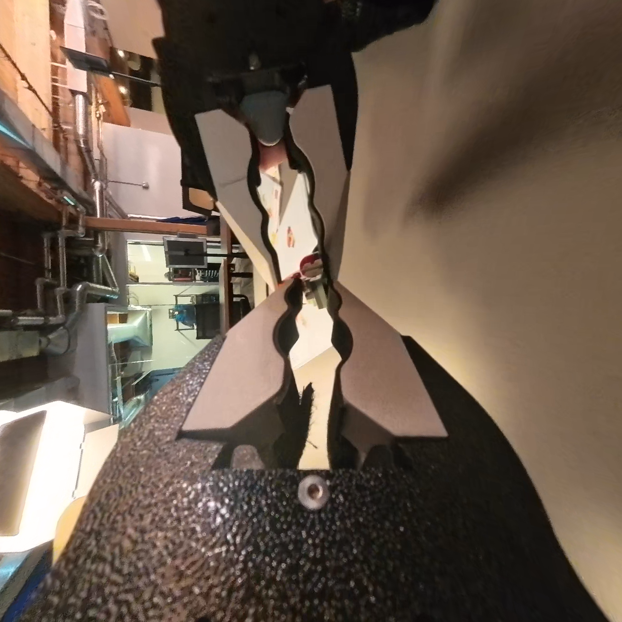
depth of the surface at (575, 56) 9.7 cm
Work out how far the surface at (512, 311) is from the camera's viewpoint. 12.1 cm
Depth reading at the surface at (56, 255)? 413.6 cm
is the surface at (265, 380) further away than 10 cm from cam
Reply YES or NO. NO
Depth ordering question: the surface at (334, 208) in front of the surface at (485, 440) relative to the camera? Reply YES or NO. NO
